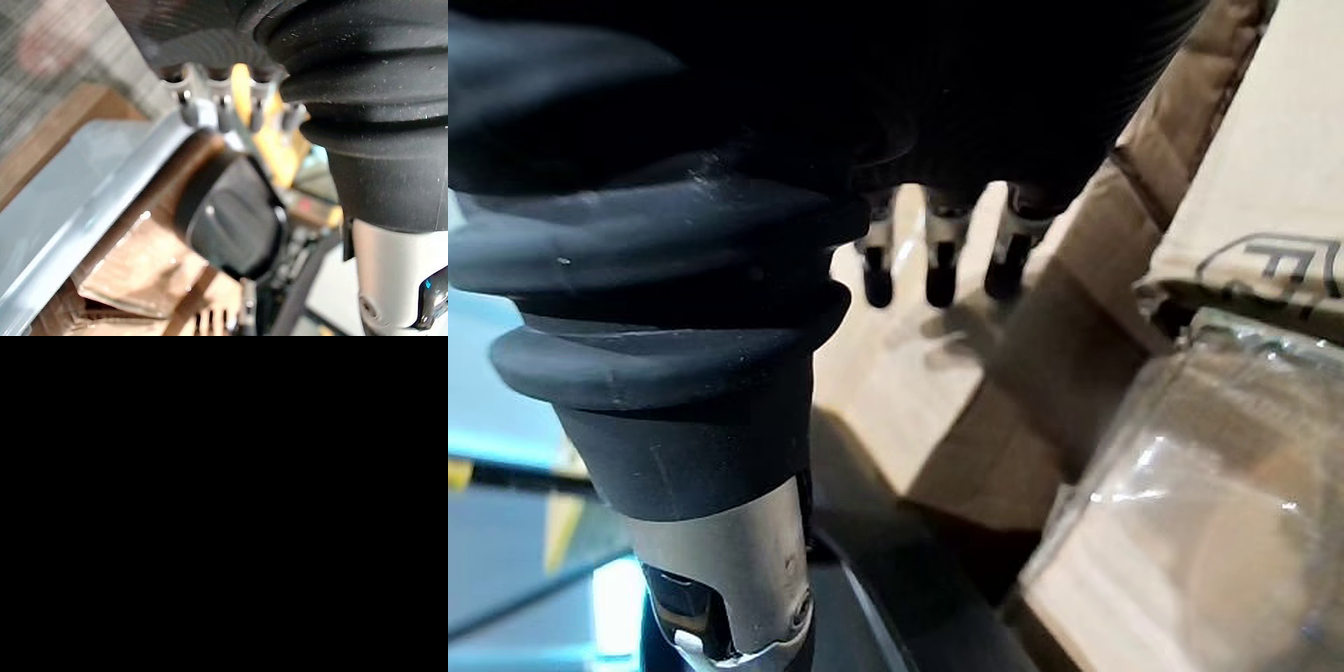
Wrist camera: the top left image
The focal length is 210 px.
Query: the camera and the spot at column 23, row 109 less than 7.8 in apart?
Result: no
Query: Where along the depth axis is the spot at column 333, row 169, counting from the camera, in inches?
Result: approx. 3.0 in
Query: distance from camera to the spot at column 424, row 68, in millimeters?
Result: approx. 43 mm
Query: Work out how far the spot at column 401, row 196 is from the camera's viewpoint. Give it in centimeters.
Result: approx. 6.4 cm
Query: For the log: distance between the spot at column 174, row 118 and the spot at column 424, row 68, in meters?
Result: approx. 0.207 m
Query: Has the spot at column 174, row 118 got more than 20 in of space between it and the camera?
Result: no
